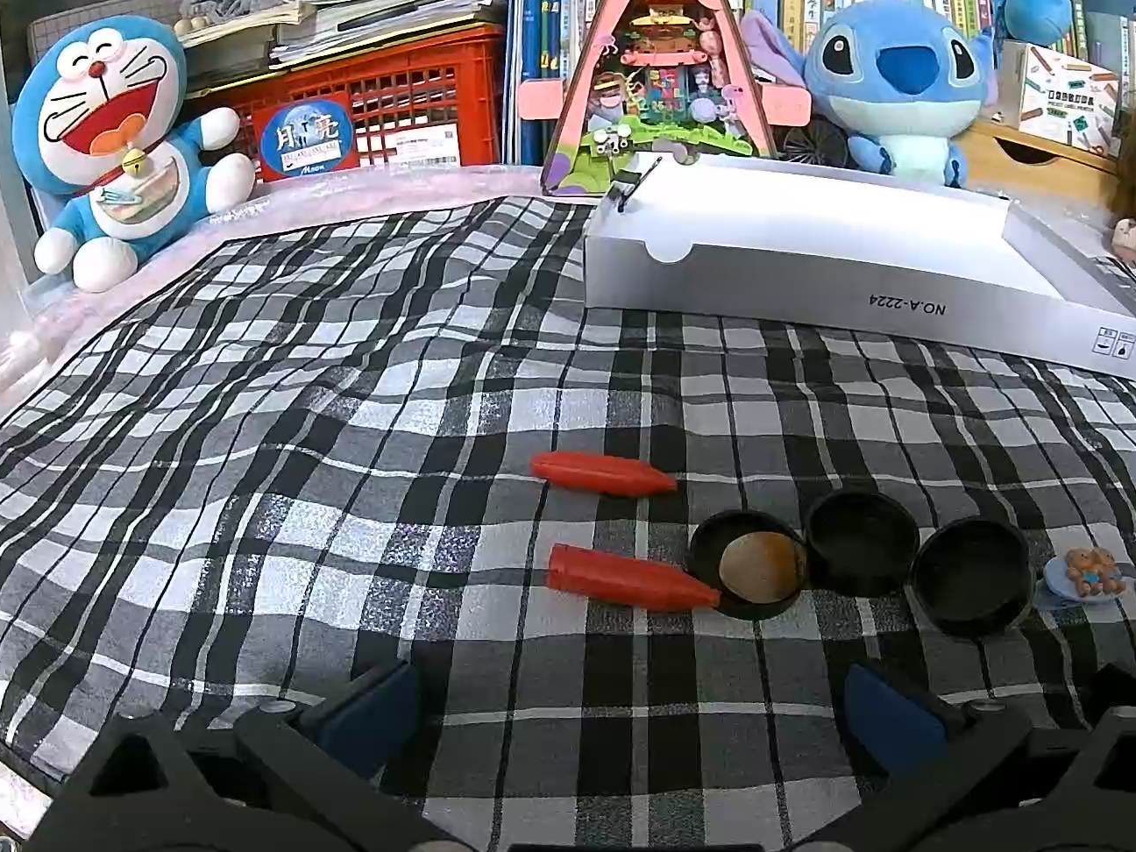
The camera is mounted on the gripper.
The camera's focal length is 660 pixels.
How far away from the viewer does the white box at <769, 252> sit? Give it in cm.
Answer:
26.6 centimetres
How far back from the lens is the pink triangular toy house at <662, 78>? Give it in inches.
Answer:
16.2 inches
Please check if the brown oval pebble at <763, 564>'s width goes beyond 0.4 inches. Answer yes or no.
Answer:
yes
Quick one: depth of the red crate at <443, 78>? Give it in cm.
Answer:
46.5 centimetres
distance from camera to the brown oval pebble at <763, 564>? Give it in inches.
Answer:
6.4 inches
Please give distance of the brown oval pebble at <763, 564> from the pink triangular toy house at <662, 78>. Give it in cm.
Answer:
41.8 centimetres
